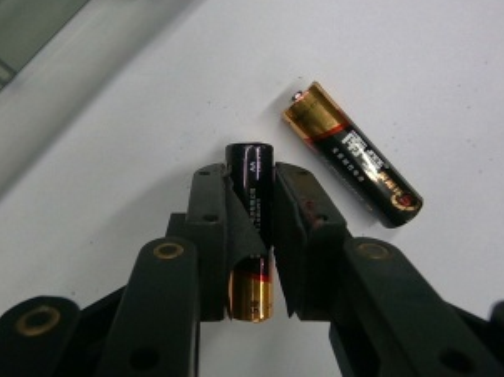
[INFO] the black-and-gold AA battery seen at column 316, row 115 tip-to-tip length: 5 cm
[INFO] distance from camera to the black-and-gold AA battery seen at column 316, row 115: 10 cm
